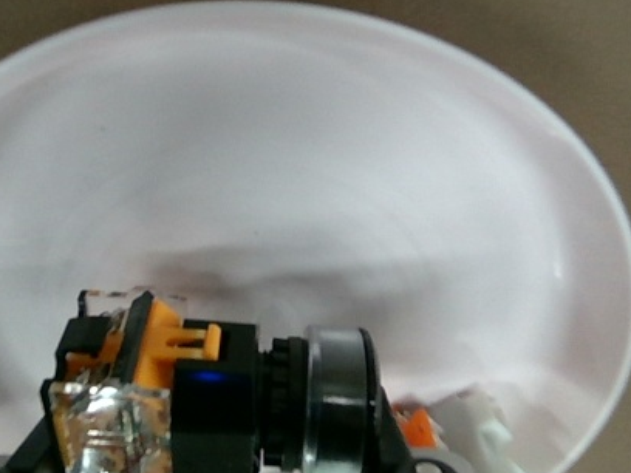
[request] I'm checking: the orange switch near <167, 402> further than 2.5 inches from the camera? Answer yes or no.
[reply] yes
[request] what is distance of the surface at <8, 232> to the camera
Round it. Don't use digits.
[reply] five inches
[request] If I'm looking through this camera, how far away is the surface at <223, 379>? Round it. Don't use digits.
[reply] five inches
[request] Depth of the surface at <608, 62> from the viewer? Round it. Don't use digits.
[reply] five inches
